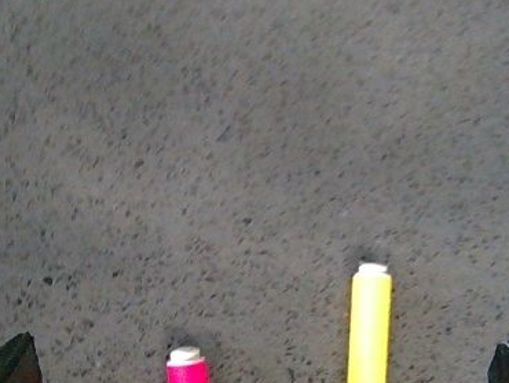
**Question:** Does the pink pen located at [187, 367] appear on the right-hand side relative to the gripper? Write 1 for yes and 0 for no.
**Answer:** 0

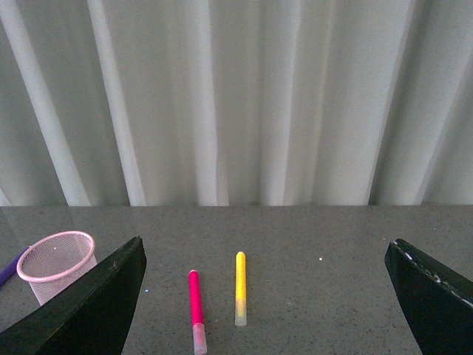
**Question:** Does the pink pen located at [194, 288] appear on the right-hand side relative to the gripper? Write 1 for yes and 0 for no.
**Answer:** 0

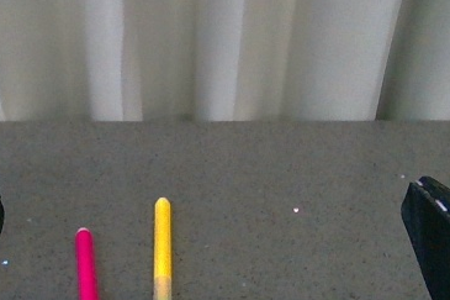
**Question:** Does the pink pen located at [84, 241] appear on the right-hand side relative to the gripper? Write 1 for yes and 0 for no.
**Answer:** 0

